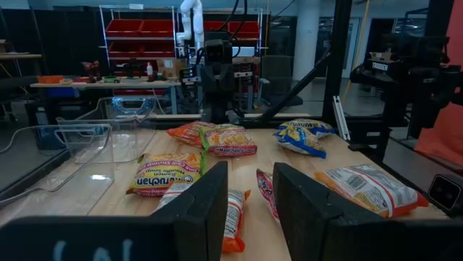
Question: I need the length of the blue-yellow packet located at (296,138).
A) 0.223 meters
B) 0.113 meters
Answer: B)

Question: Please tell me the depth of the blue-yellow packet located at (296,138) as seen from the camera.
A) 0.391 meters
B) 0.573 meters
C) 0.841 meters
Answer: B)

